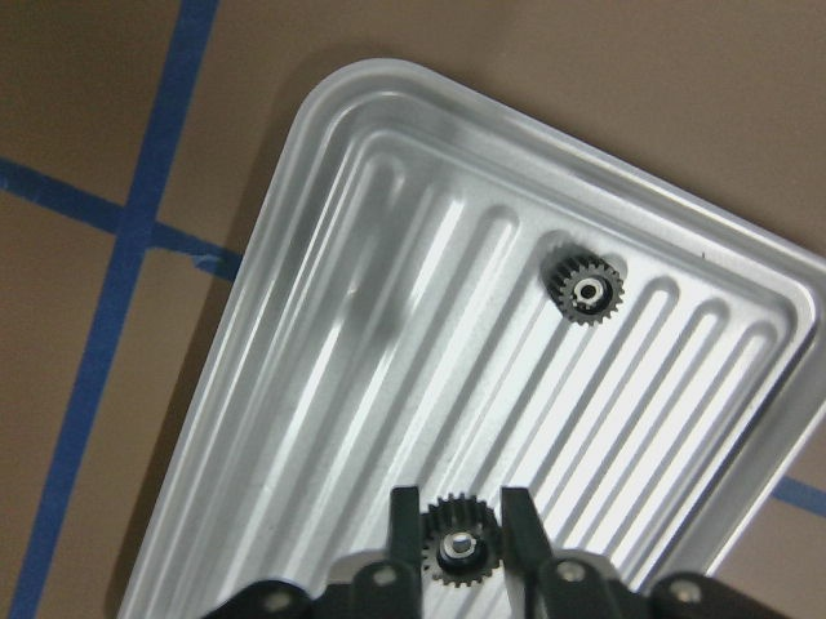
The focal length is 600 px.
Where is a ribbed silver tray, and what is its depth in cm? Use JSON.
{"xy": [394, 347], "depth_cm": 20.5}
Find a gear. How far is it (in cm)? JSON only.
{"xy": [462, 540], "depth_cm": 17.1}
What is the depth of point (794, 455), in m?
0.21
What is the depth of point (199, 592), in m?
0.23
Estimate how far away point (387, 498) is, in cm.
22.3
